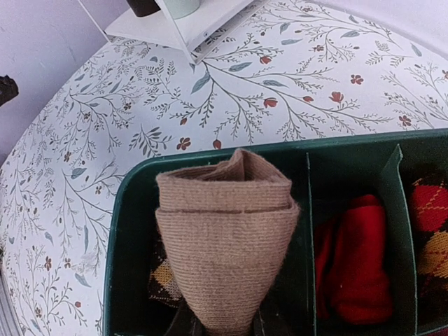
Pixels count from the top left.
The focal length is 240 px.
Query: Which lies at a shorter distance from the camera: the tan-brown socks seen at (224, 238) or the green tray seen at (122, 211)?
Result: the tan-brown socks
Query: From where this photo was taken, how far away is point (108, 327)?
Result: 11 centimeters
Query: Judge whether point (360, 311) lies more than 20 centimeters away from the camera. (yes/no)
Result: no
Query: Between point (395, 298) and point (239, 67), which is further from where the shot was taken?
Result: point (239, 67)
